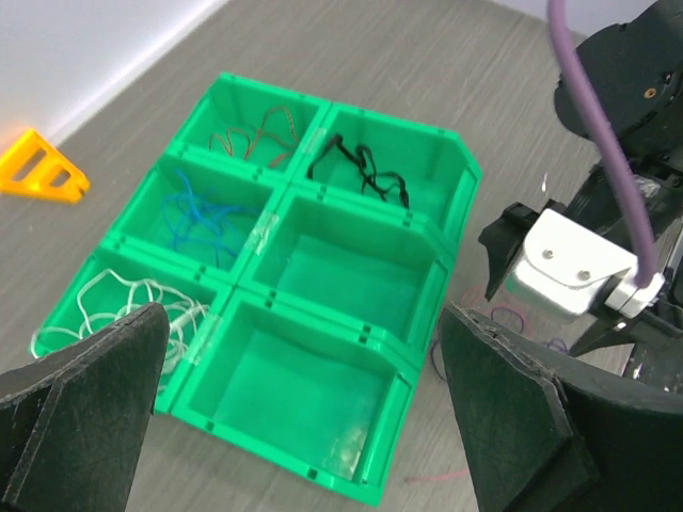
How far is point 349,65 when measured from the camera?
65.9 cm

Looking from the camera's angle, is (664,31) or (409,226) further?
(409,226)

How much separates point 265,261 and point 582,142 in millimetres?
435

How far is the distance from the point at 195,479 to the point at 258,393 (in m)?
0.094

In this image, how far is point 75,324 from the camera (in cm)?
44.7

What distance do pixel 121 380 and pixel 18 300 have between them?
0.489 metres

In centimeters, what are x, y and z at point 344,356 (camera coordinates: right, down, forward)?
(0.2, 9.6, 44.0)

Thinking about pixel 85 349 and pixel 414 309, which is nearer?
pixel 85 349

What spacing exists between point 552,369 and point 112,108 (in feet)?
2.227

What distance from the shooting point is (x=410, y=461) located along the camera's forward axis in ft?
1.387

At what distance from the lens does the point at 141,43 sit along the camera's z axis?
0.662m

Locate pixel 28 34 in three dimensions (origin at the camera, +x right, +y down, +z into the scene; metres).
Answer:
(-0.371, -0.262, 0.523)

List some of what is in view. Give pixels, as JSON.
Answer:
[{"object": "white wires", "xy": [133, 304]}]

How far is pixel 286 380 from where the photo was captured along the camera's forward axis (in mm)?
452

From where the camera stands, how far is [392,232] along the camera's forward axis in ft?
1.490

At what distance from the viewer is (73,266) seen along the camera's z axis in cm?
50.9

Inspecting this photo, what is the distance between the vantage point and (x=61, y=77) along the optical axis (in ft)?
1.911

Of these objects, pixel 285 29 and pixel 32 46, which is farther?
pixel 285 29
